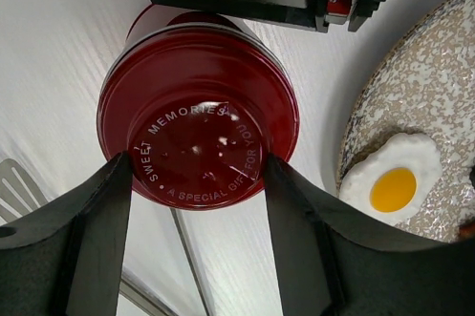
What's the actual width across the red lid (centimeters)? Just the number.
6.7
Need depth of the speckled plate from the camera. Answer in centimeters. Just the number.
26.7
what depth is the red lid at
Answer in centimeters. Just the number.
13.0
